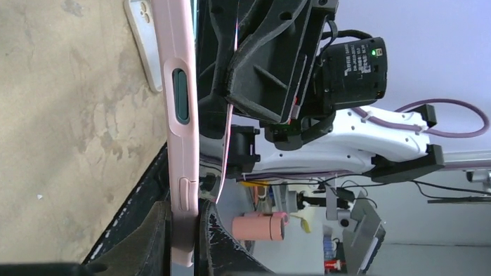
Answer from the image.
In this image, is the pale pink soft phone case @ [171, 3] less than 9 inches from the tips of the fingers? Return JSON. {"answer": true}
